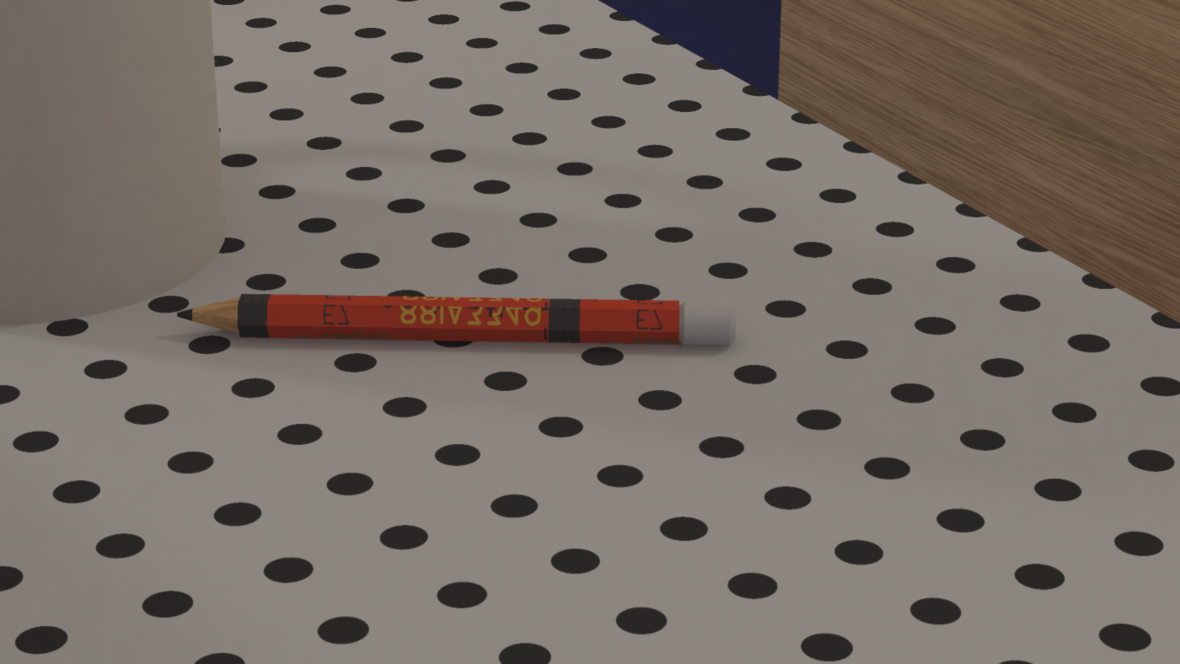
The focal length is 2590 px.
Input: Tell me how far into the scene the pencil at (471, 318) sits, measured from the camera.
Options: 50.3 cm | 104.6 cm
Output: 50.3 cm
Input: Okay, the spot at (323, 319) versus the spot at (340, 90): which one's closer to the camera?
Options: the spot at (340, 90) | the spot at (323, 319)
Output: the spot at (323, 319)
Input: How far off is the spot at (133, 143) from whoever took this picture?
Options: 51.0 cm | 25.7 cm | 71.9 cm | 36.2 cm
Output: 51.0 cm
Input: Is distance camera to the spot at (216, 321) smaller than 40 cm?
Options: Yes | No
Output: No
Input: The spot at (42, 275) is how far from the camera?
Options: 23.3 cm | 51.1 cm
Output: 51.1 cm
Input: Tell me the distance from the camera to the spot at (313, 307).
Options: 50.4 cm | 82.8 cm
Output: 50.4 cm
